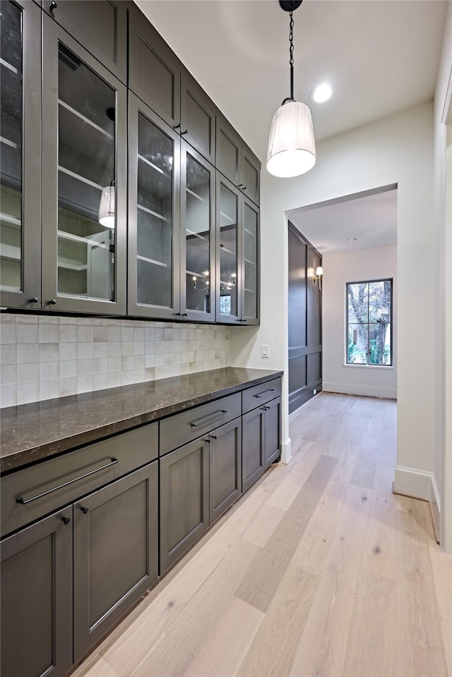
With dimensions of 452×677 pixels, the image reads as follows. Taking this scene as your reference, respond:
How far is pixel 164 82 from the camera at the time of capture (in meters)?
1.77

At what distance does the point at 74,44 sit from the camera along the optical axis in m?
1.27

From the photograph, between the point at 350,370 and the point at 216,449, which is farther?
the point at 350,370

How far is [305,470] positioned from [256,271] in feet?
6.45

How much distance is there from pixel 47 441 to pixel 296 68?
257cm

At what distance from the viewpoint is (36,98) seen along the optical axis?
44.4 inches

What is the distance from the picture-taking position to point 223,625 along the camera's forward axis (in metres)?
1.26

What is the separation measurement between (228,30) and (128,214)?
1267 millimetres

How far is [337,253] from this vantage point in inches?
239

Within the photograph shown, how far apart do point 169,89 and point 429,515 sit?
334 centimetres

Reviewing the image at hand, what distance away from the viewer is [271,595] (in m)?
1.41

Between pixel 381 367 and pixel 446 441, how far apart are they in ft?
14.3

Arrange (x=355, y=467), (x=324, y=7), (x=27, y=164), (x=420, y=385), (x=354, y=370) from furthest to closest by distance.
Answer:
(x=354, y=370)
(x=355, y=467)
(x=420, y=385)
(x=324, y=7)
(x=27, y=164)

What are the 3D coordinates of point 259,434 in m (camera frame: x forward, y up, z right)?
(2.38, -0.79, 0.28)

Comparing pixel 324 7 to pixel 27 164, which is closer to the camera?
pixel 27 164

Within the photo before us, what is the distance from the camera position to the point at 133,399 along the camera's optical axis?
61.2 inches

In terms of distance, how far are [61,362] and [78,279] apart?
1.74 ft

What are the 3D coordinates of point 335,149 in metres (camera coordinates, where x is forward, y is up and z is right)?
(2.56, 1.68, 0.97)

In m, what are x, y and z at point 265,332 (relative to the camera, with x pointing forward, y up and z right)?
(2.94, 0.06, 0.40)

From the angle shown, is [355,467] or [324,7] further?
[355,467]

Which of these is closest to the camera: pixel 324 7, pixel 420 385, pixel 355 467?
pixel 324 7

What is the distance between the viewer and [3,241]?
107 centimetres

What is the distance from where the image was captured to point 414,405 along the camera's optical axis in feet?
7.44
